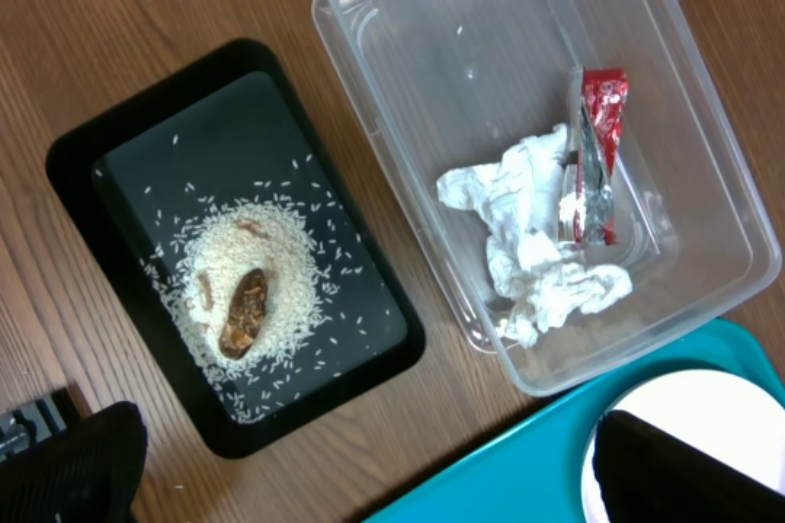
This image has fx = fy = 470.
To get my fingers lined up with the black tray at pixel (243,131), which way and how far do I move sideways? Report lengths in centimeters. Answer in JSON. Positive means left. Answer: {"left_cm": 10.1}
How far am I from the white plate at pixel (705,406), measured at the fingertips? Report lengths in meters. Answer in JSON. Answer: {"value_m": 0.422}
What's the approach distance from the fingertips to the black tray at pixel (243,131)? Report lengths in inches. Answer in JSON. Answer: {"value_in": 12.1}
